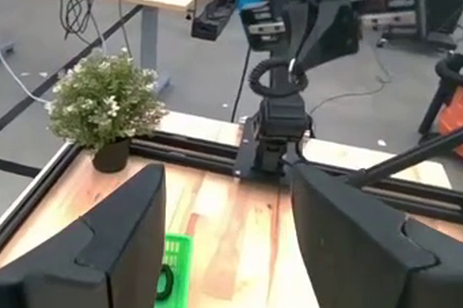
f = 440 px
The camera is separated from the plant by 70.2 cm.
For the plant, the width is 18.2 cm.
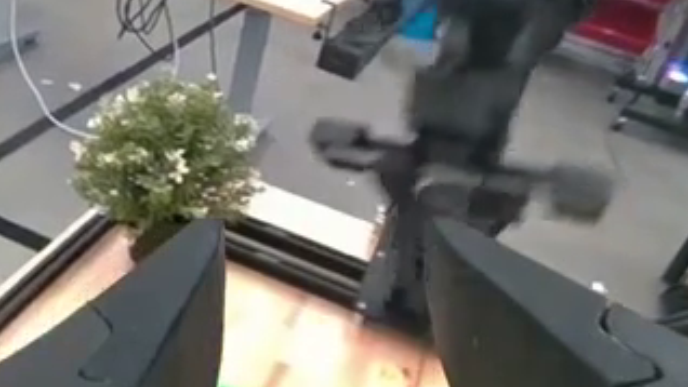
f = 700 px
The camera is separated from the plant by 69.0 cm.
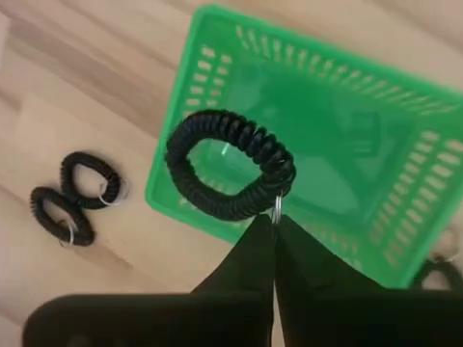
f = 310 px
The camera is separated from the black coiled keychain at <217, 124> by 10.6 cm.
